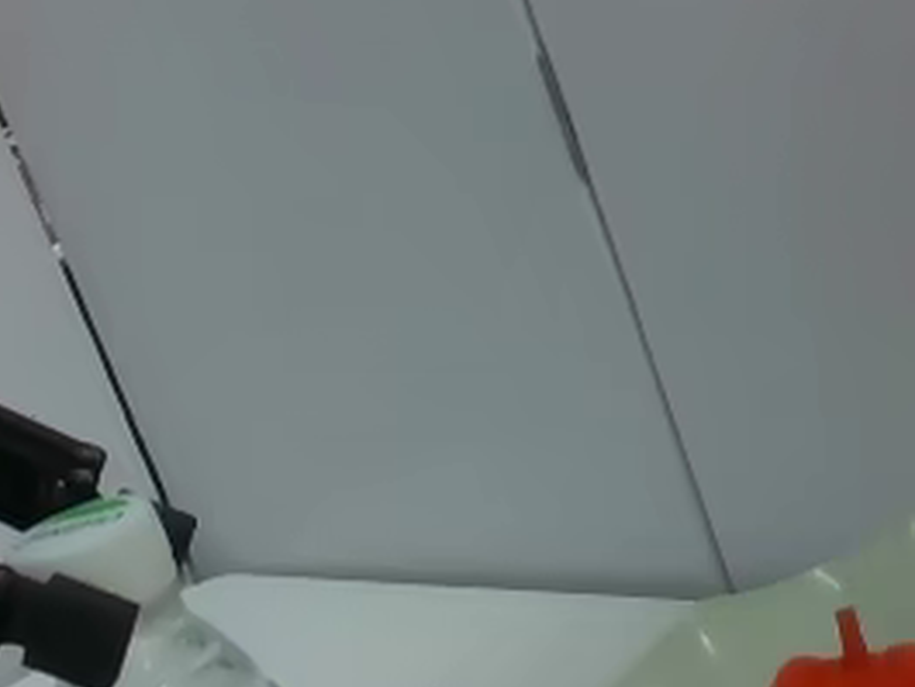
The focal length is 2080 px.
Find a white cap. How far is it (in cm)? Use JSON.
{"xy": [108, 543], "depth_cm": 42.0}
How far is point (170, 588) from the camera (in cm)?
43.6
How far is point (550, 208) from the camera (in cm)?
77.2
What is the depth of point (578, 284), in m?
0.78
